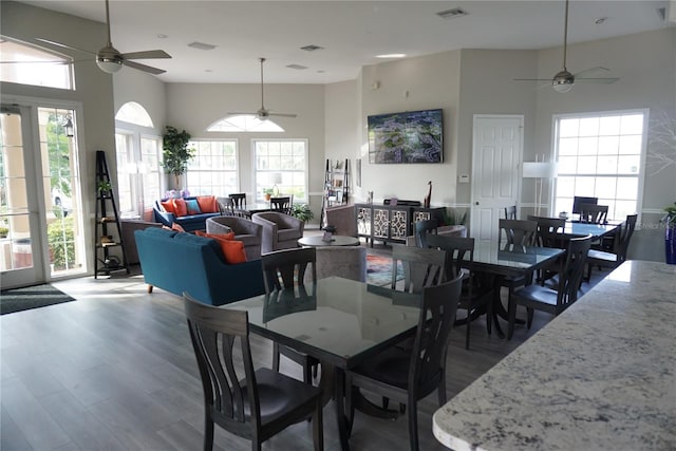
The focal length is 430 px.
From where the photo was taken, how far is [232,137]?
1056 cm

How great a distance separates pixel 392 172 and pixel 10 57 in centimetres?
602

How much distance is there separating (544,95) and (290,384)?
7.03 m

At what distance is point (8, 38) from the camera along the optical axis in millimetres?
5301

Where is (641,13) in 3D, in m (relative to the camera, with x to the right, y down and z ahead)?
(3.91, -2.73, 5.58)

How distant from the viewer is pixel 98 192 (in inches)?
246

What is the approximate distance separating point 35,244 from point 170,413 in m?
4.28

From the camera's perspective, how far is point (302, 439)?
8.18ft

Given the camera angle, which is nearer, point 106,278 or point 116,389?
point 116,389

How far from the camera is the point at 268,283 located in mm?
2859

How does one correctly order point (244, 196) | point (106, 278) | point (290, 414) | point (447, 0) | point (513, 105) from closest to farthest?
point (290, 414) → point (447, 0) → point (106, 278) → point (513, 105) → point (244, 196)

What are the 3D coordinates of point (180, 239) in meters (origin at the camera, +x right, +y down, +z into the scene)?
(-1.63, 0.14, 4.48)

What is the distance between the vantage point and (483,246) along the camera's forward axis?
438cm

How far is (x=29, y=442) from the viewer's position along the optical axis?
2.51m

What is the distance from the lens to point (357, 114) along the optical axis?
9.59 m

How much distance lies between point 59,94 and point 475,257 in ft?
18.8

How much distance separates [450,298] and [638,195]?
20.2ft

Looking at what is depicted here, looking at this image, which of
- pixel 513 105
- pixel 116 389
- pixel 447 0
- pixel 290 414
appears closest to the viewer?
pixel 290 414

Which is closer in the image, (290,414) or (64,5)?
(290,414)

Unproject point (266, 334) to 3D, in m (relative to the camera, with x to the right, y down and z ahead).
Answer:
(-0.35, 0.53, 2.12)

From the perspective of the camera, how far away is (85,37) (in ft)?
19.7

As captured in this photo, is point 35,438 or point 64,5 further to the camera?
point 64,5

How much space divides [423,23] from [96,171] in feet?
16.6
